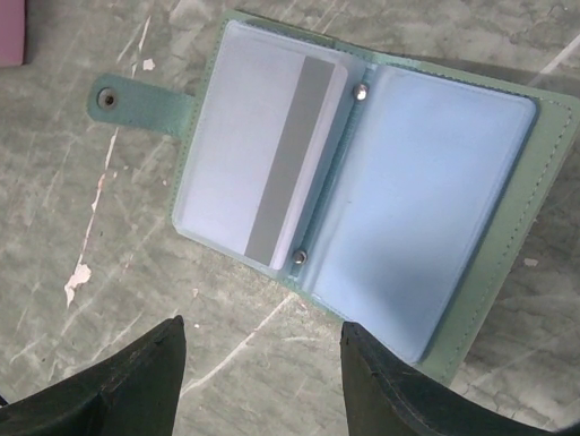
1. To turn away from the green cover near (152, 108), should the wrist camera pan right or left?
right
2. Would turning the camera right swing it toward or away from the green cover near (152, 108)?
away from
